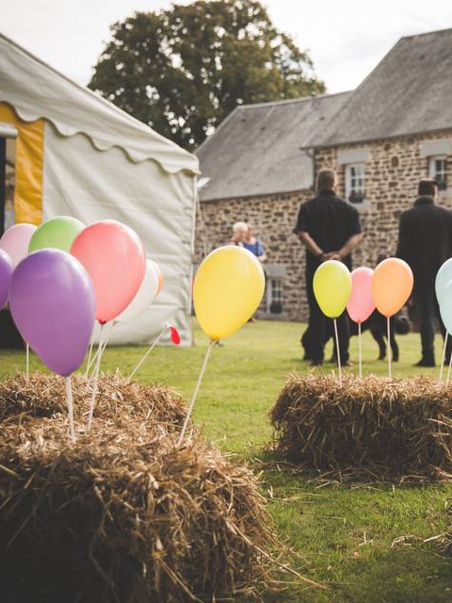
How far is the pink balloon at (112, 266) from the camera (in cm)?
256.4
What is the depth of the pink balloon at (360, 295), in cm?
454.7
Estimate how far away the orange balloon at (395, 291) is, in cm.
430.9
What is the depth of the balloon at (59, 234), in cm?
293.8
